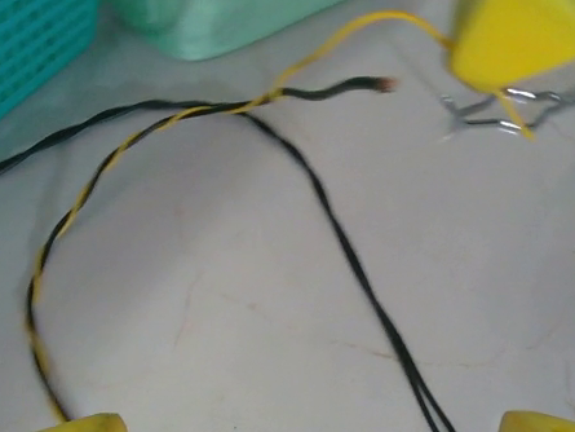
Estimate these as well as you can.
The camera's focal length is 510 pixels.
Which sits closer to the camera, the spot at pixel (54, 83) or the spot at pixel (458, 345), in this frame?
the spot at pixel (458, 345)
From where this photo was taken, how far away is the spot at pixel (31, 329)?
10.0 inches
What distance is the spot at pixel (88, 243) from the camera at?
11.2 inches
